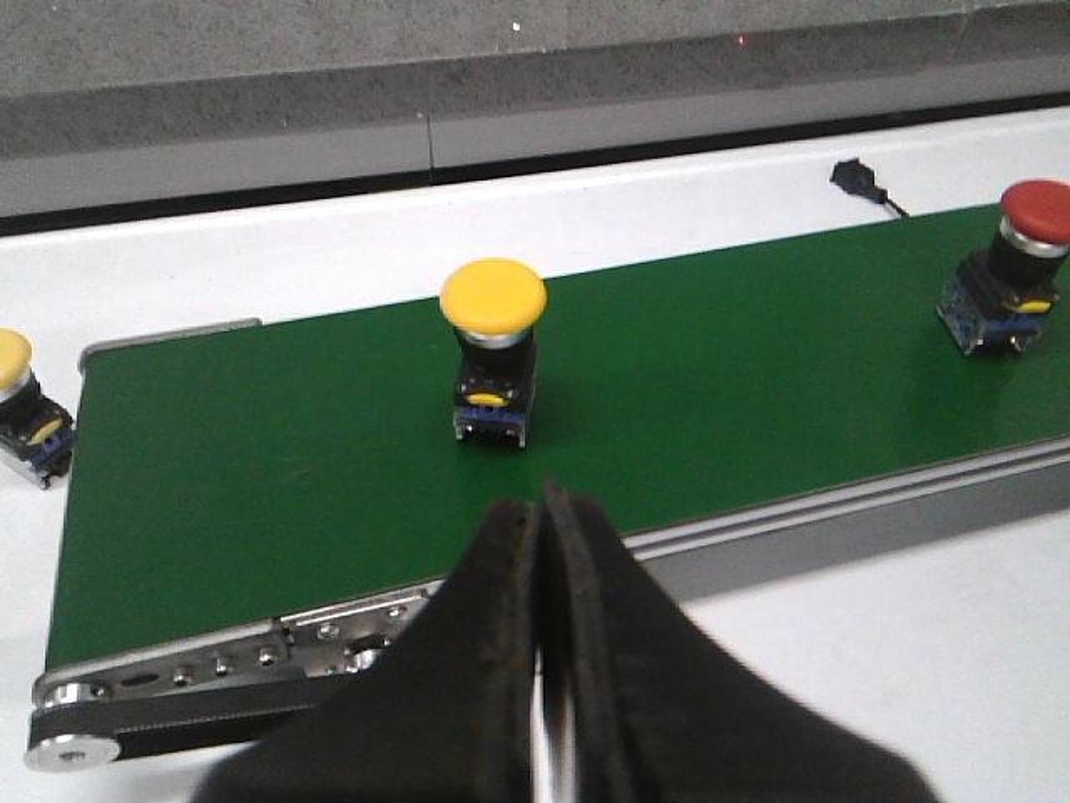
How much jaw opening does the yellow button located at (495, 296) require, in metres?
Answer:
0.037 metres
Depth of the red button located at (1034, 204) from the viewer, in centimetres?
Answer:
33.0 centimetres
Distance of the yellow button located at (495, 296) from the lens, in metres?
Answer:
0.288 metres
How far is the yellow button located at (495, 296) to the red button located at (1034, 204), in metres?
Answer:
0.220 metres
